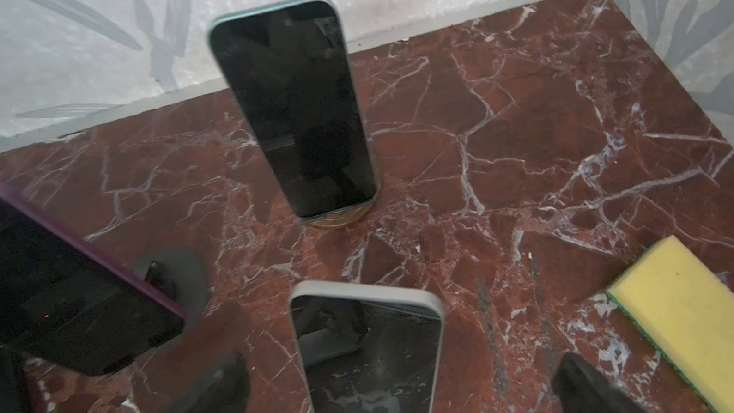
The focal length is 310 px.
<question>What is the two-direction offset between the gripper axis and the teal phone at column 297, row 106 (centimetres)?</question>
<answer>6.1 cm to the left and 4.2 cm up.</answer>
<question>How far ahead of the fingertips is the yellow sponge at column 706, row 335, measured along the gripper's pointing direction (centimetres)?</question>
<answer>10.2 cm.</answer>
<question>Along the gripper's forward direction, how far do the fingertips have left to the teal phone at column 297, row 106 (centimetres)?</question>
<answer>13.7 cm.</answer>
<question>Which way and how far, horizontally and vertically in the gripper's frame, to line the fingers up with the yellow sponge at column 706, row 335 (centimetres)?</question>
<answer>23.8 cm to the right and 11.4 cm down.</answer>
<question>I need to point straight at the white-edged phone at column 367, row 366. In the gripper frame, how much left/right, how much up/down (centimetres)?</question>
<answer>1.4 cm to the left and 6.1 cm down.</answer>
